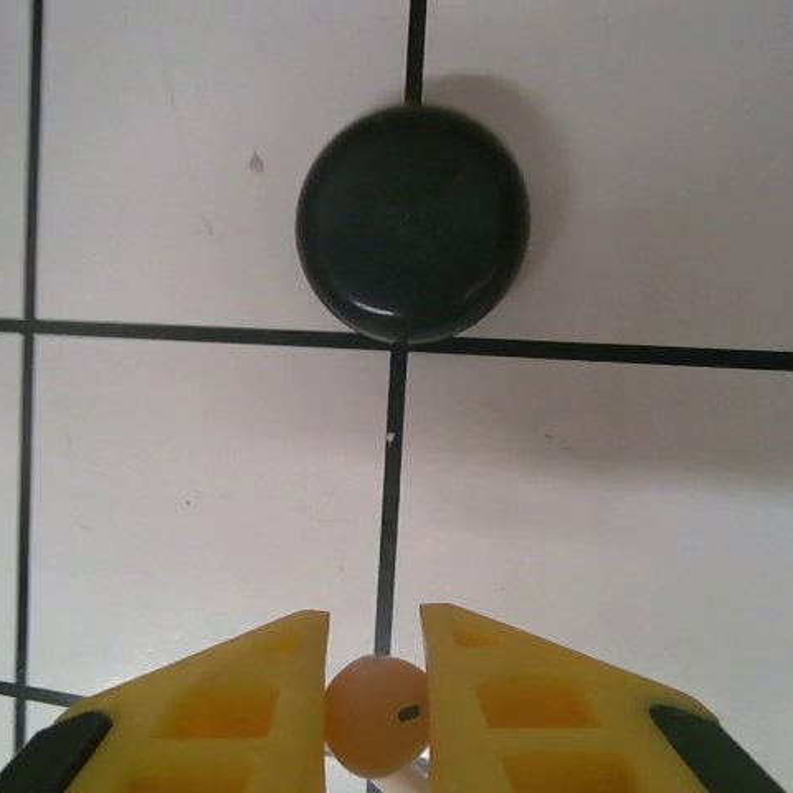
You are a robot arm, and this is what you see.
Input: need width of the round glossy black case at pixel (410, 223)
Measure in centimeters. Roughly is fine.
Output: roughly 5 centimeters
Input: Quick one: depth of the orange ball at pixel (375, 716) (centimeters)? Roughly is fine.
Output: The depth is 9 centimeters.
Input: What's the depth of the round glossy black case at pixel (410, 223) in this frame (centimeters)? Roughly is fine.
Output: Close to 13 centimeters.
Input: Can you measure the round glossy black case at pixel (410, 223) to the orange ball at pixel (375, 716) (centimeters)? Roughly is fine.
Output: 9 centimeters or so.
